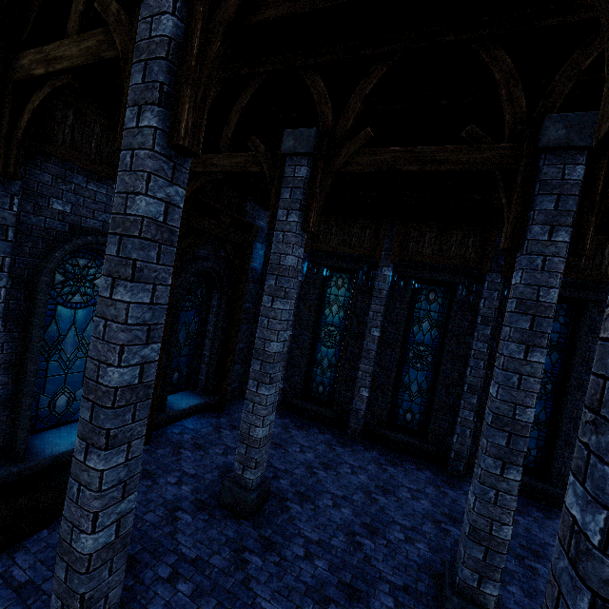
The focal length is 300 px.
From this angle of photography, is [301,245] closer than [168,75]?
No

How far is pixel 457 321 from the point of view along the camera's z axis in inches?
352

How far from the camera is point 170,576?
4398mm

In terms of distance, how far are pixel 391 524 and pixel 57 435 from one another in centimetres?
701

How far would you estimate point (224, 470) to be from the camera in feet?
23.1

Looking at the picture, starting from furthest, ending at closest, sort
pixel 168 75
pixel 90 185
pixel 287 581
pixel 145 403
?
pixel 90 185, pixel 287 581, pixel 145 403, pixel 168 75

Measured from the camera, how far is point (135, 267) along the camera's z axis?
9.36 feet

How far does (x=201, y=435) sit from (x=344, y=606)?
210 inches

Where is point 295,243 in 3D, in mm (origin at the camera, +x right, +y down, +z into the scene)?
(-167, -1133, 5621)

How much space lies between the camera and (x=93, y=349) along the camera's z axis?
297cm

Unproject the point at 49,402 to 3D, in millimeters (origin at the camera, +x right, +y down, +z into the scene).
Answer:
(-5126, 1976, 6109)

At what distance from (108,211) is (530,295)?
749 cm

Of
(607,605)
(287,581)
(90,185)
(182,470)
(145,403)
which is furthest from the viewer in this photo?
(182,470)

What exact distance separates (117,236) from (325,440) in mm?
8468

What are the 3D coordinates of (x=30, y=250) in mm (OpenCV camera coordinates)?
(-4583, -901, 5102)

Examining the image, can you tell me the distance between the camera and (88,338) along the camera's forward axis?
6578 mm

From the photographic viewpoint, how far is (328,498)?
6719mm

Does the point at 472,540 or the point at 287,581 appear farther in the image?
the point at 287,581

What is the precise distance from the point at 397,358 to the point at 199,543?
6.83 m

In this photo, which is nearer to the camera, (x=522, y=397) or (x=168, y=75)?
(x=168, y=75)

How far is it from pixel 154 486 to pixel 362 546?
13.7 ft

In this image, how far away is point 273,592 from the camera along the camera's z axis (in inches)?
174

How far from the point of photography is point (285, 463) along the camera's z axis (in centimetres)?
775
